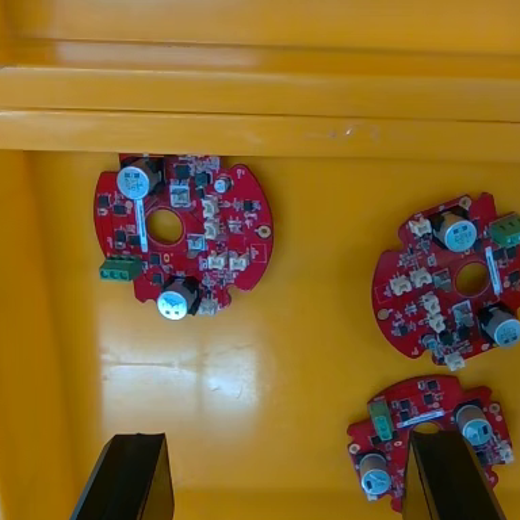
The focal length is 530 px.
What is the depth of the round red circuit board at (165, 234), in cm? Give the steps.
Actual size ~ 9.0 cm
Edges: (96, 233), (272, 236)
Apparent size = sqrt((272 - 96)**2 + (236 - 233)**2) = 176 px
Depth = focal length * actual size / apparent size = 530 * 9.0 / 176 = 27.1 cm
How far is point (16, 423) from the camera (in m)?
0.256
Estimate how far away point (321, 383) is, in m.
0.303
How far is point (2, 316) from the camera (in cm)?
24.1
